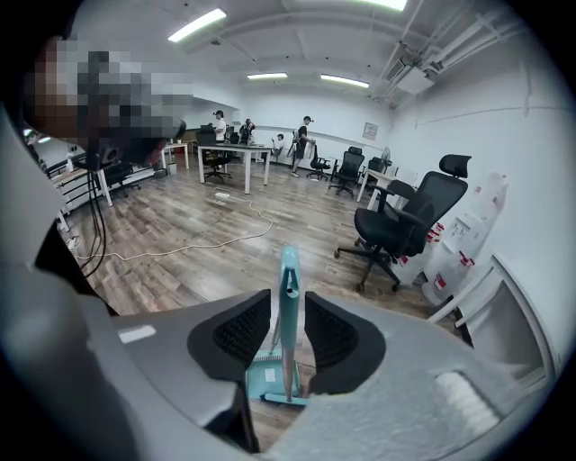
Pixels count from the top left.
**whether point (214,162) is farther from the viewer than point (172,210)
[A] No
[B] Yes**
B

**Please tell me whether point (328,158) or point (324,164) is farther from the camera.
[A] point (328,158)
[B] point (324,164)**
A

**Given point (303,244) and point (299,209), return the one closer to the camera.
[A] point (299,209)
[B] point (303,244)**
B

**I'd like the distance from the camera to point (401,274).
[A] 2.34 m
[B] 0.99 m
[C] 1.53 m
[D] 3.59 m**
B

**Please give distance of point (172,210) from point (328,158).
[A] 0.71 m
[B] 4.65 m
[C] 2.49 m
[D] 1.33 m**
B

